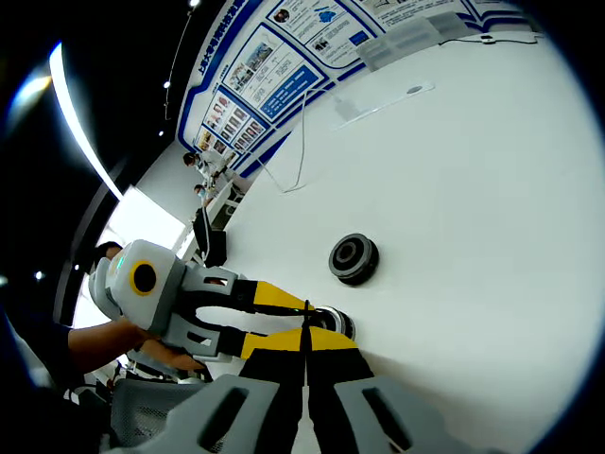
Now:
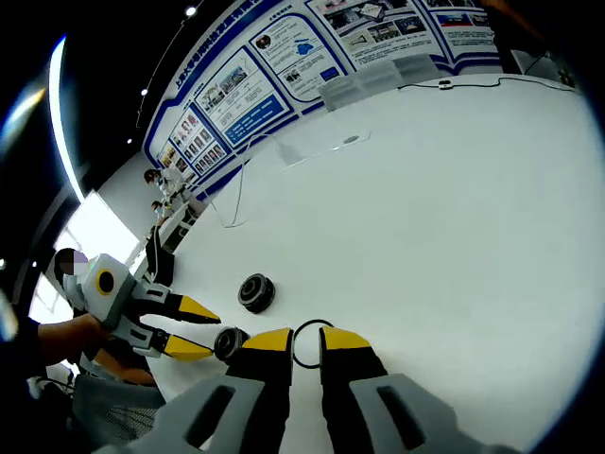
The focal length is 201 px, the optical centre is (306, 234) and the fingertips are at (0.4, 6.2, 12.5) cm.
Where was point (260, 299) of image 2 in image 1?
[365, 267]
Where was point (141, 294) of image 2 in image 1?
[196, 284]
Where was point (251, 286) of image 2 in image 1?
[350, 250]
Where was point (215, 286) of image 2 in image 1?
[280, 258]
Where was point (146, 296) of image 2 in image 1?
[204, 286]
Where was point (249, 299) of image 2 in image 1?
[348, 268]
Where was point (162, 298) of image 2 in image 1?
[227, 287]
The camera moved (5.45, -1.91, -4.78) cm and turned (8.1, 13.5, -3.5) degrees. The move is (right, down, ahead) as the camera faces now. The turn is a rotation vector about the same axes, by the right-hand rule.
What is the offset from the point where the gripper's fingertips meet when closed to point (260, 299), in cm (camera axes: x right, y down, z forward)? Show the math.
Match in image 1: (365, 267)
Lens distortion: too large to triangulate
Depth ≈ 19.4 cm
Right of the camera ≈ -4.7 cm
Down from the camera ≈ 6.6 cm
Offset = (right, down, depth) - fingertips = (-4.7, 6.6, 19.4) - (0.4, 6.2, 12.5) = (-5.1, 0.4, 6.9) cm
Between the fingers? no
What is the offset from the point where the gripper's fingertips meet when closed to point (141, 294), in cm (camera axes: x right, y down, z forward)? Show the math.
Match in image 1: (196, 284)
Lens distortion: too large to triangulate
Depth ≈ 16.6 cm
Right of the camera ≈ -19.1 cm
Down from the camera ≈ 6.9 cm
Offset = (right, down, depth) - fingertips = (-19.1, 6.9, 16.6) - (0.4, 6.2, 12.5) = (-19.5, 0.7, 4.1) cm
Between the fingers? no
